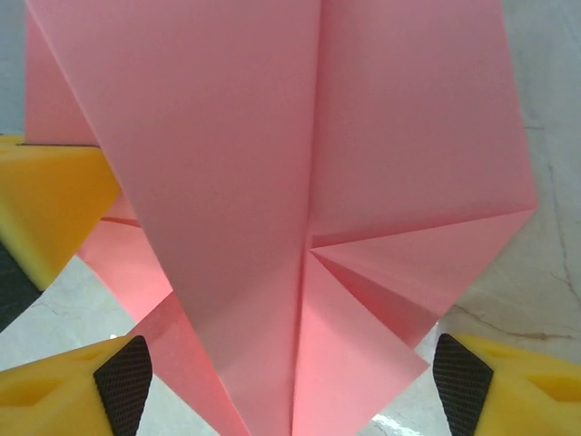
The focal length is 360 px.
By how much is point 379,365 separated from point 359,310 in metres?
0.019

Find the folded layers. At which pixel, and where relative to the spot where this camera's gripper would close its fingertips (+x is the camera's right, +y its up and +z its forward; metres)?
[273,163], offset (-0.005, 0.049, -0.005)

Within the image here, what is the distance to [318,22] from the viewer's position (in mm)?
77

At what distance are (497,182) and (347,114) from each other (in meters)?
0.037

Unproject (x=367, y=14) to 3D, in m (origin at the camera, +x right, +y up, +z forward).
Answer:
(0.017, 0.044, 0.076)

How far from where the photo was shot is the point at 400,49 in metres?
0.076

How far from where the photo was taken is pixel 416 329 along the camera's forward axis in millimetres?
97

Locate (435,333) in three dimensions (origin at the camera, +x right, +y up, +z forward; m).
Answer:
(0.041, -0.031, 0.097)

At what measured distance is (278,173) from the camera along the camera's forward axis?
0.089 m

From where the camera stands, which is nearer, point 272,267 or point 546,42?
point 546,42

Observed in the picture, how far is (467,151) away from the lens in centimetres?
7.9

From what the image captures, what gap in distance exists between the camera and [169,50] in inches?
3.15

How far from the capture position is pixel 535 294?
0.274ft

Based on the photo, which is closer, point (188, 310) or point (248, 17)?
point (248, 17)

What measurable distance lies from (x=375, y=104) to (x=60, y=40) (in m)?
0.073

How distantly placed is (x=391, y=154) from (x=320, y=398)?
0.079m

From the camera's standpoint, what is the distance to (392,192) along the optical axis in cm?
8.6
